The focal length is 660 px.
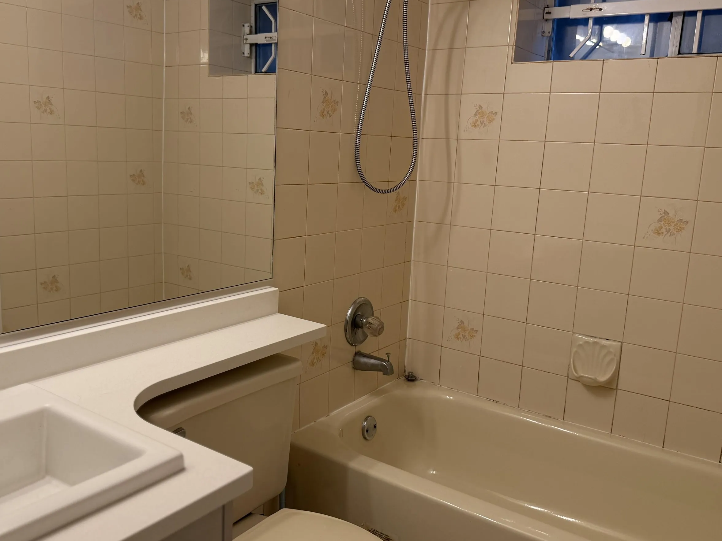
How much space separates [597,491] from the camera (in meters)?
2.15

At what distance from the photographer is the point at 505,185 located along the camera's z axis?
7.38 feet

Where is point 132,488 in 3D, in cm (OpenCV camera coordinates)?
(-31, 29, 89)

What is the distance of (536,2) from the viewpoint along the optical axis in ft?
7.38

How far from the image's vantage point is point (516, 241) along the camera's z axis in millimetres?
2255

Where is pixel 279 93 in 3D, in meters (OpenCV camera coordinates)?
(-0.22, -0.47, 1.73)

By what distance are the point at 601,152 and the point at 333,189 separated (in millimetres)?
837

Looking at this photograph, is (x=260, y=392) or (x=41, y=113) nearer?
(x=41, y=113)

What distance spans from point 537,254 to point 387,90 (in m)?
0.74

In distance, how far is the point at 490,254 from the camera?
2.31m

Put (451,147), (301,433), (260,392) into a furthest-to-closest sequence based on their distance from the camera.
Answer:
1. (451,147)
2. (301,433)
3. (260,392)

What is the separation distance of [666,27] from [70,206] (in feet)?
6.14

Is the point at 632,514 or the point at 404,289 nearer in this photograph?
the point at 632,514

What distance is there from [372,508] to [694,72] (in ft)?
4.98

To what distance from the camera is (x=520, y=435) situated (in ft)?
7.47

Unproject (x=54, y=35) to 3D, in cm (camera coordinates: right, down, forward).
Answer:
(-58, -44, 121)

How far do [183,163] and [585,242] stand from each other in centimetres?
129

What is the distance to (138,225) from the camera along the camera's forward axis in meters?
1.45

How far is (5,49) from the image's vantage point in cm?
114

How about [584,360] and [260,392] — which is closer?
[260,392]

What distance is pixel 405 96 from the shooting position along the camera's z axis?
2265 mm

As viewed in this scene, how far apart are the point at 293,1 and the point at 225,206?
1.88ft

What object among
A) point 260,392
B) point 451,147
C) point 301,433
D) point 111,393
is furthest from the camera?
point 451,147
